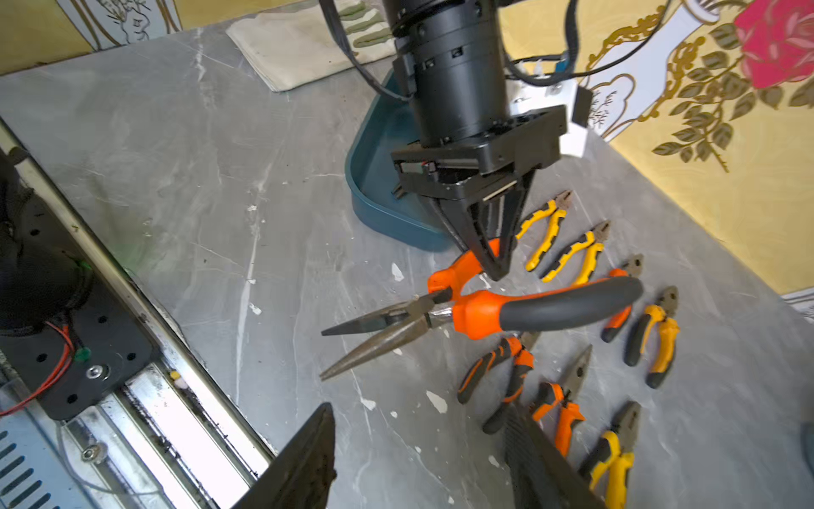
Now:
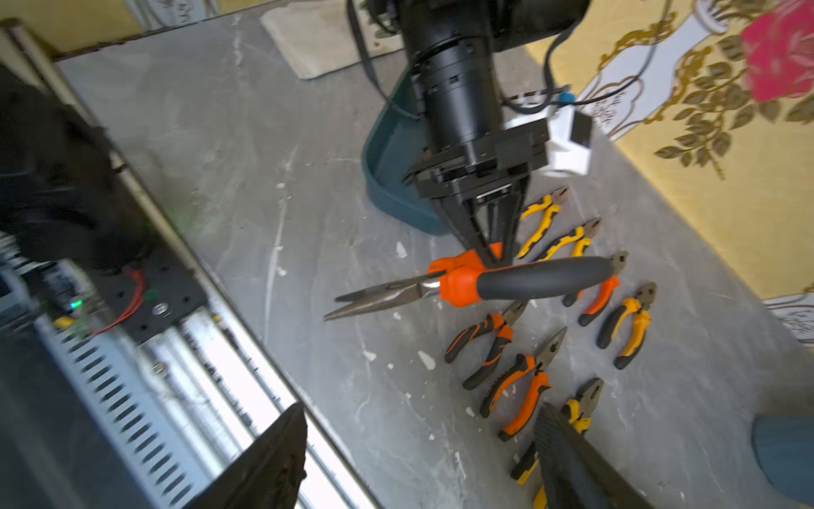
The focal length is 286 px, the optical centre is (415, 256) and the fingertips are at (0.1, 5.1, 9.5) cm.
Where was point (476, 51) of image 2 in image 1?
[484, 13]
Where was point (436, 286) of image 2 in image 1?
[447, 313]
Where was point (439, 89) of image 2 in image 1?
[436, 63]
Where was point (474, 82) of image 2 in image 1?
[483, 56]
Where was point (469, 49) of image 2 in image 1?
[476, 10]
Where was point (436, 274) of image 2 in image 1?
[441, 294]
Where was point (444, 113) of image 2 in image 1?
[443, 96]
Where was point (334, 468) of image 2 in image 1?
out of view
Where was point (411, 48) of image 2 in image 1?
[395, 9]
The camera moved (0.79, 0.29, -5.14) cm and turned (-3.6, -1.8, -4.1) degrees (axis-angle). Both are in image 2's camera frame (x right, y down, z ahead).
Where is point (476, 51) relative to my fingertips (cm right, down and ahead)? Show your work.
Same point in image 1: (484, 13)
Lens distortion: small
Without the rotation = (484, 13) rotated by (3.6, 1.8, 4.1) degrees = (517, -16)
Parallax in y = -16 - 51 = -67 px
Pixels from centre = -16 - 256 = -272 px
Depth = (focal length * move down - pixels from centre * move ahead) / parallax = (286 * 0.29 - (-272) * (-5.14)) / (-67) = (82.94 - 1398.08) / (-67) = -1315.14 / (-67) = 19.6 cm
Right of the camera ≈ 4.2 cm
Down from the camera ≈ -13.0 cm
From the fingertips = (right, down, depth) - fingertips = (4.2, -13.0, 19.6) - (0.1, 5.1, 9.5) = (4.1, -18.1, 10.1) cm
Between the fingers? no
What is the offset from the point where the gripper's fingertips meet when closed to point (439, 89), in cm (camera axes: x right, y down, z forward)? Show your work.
Same point in image 1: (436, 63)
Lens distortion: small
Without the rotation = (436, 63) rotated by (3.6, 1.8, 4.1) degrees = (461, 37)
Parallax in y = 37 - 89 = -52 px
Pixels from centre = 37 - 256 = -219 px
Depth = (focal length * move down - pixels from centre * move ahead) / parallax = (286 * 0.29 - (-219) * (-5.14)) / (-52) = (82.94 - 1125.66) / (-52) = -1042.72 / (-52) = 20.1 cm
Right of the camera ≈ 1.7 cm
Down from the camera ≈ -10.9 cm
From the fingertips = (right, down, depth) - fingertips = (1.7, -10.9, 20.1) - (0.1, 5.1, 9.5) = (1.6, -16.0, 10.6) cm
Between the fingers? no
